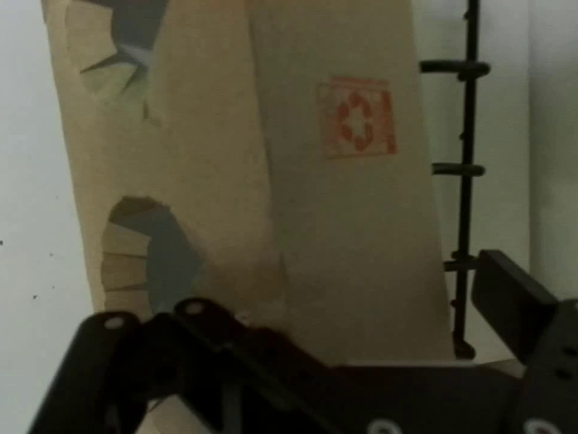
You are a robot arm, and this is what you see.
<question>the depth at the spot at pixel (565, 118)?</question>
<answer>Looks like 29.4 cm.</answer>
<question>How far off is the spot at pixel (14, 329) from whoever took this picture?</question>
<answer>Roughly 24.2 cm.</answer>
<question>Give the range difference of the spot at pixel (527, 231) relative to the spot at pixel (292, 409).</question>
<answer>The spot at pixel (527, 231) sits 24.4 cm further back.</answer>
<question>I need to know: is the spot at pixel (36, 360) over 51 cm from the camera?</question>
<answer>No</answer>
